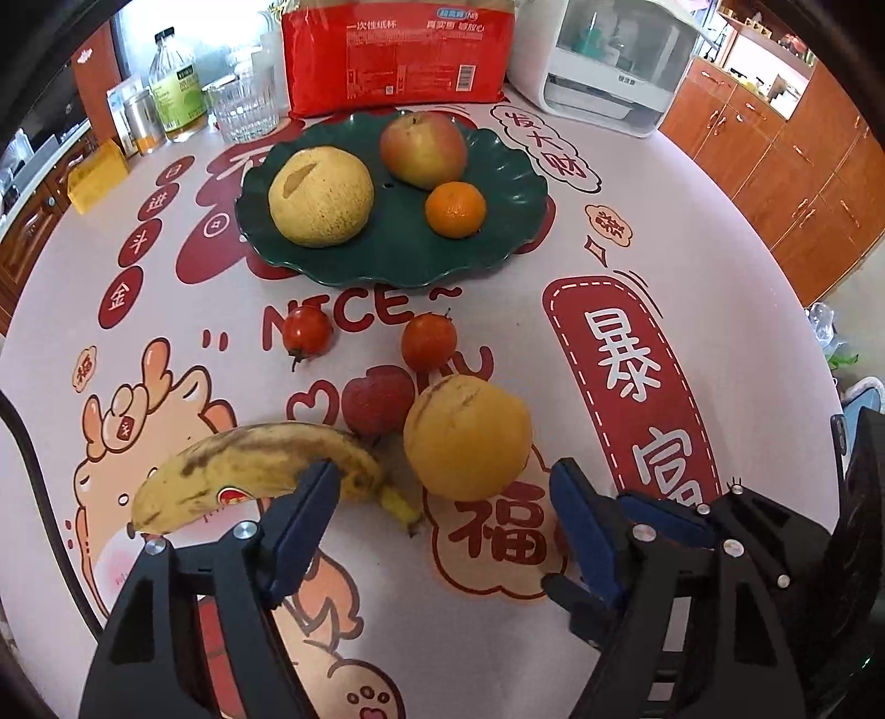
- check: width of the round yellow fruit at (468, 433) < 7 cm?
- yes
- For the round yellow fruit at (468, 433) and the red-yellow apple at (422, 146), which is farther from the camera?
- the red-yellow apple
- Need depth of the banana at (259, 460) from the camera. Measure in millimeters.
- approximately 122 mm
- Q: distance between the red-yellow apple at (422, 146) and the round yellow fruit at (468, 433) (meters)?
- approximately 0.192 m
